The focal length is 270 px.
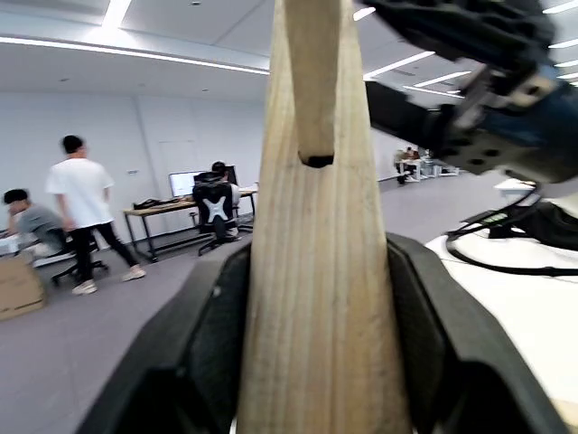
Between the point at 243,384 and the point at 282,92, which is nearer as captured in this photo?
the point at 243,384

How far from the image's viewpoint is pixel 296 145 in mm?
93

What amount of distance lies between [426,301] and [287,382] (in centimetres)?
3.9

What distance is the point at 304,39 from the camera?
2.38 inches

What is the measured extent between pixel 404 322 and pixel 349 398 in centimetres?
2.2

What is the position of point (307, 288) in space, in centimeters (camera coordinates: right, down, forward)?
(0.3, 1.6, 7.4)

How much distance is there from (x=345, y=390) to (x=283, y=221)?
4.7 cm

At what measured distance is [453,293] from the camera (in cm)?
6.0

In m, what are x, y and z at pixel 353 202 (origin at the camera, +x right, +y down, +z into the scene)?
(0.017, -0.009, 0.085)

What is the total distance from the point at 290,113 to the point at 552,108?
0.161 m

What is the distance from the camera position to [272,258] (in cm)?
7.9

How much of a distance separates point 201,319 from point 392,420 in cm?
5.0

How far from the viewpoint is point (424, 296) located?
0.196 feet

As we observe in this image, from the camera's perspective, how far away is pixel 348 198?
0.085 meters

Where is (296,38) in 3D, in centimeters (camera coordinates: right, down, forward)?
(0.0, -4.3, 6.1)

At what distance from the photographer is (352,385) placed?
0.216 feet

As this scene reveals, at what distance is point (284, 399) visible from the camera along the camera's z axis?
2.66 inches

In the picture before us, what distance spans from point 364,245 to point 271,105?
0.063m

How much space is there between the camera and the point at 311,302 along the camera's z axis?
0.073 metres

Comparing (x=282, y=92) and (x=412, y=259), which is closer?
(x=412, y=259)
